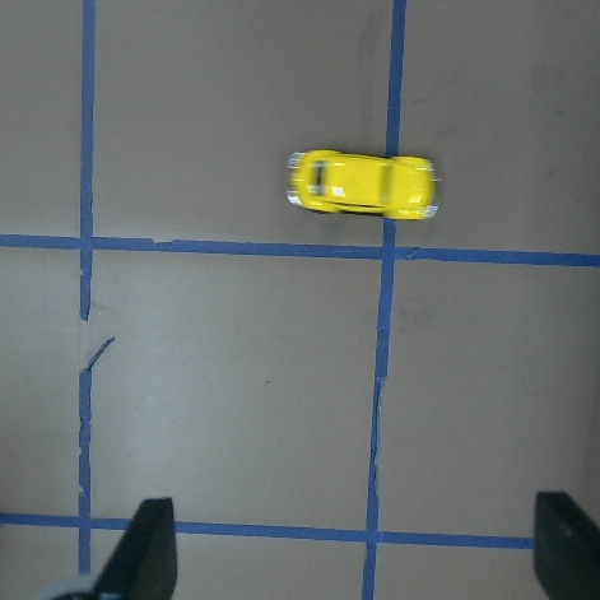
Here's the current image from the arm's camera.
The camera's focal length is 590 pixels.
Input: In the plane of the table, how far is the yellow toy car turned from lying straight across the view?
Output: 5°
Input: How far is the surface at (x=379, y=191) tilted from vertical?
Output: 88°
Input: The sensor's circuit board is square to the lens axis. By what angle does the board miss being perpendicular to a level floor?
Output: 83°
